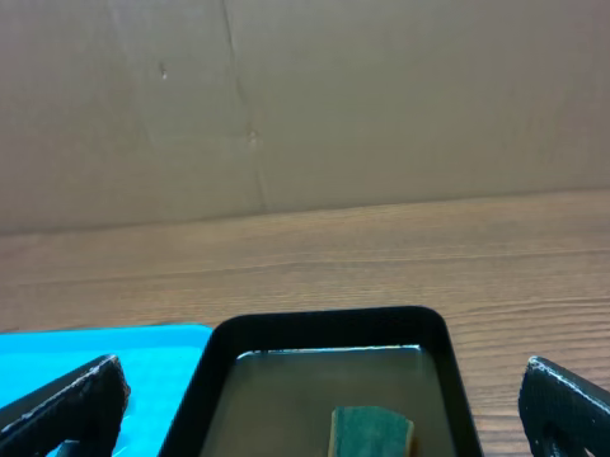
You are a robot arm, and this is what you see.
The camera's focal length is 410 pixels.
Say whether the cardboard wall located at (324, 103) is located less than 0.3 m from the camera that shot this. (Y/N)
N
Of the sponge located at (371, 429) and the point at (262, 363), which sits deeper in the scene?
the point at (262, 363)
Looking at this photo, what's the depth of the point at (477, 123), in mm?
approximately 557 mm
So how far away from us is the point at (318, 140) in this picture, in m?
approximately 0.594 m
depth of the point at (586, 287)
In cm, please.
approximately 38.5 cm
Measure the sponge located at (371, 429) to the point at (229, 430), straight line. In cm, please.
approximately 10.8 cm
